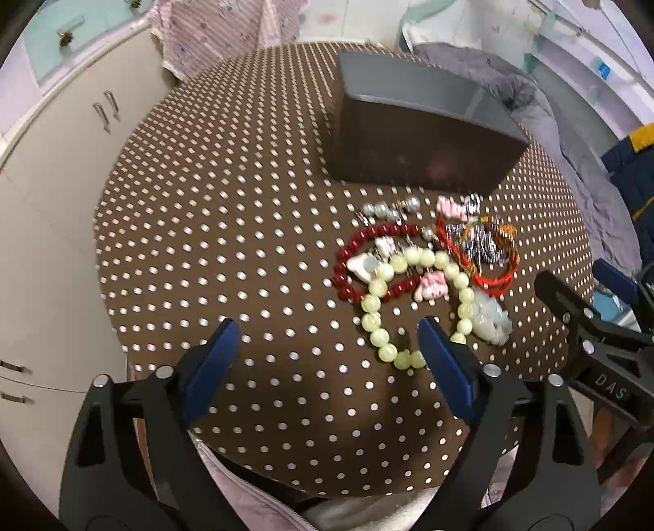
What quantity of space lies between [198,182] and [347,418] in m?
0.178

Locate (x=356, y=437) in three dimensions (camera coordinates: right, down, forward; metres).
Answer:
(0.015, 0.093, 0.102)

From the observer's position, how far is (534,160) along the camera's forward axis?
0.240 meters

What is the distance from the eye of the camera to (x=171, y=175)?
0.546 ft

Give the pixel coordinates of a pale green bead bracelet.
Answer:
(379, 297)

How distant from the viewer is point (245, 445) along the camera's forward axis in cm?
9.5

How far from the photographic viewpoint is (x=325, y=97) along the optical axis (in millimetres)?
227

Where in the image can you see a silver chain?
(481, 240)

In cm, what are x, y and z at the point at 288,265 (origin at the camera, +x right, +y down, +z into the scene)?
(-2.2, 0.7, 14.1)

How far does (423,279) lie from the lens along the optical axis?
0.449ft

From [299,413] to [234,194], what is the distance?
0.140 metres

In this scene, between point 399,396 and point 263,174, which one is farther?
point 263,174

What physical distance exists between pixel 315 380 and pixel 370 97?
0.149 m

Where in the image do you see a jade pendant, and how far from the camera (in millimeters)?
(489, 318), 129 millimeters

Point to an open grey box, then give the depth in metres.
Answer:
(424, 134), 0.134 metres

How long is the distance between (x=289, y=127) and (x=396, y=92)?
103 mm

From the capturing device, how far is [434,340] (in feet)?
0.297

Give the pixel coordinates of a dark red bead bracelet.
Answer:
(348,253)

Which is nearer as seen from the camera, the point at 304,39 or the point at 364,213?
the point at 364,213

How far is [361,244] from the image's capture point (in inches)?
5.97

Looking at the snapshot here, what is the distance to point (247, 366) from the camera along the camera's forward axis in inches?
4.50

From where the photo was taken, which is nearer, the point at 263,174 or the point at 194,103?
the point at 263,174
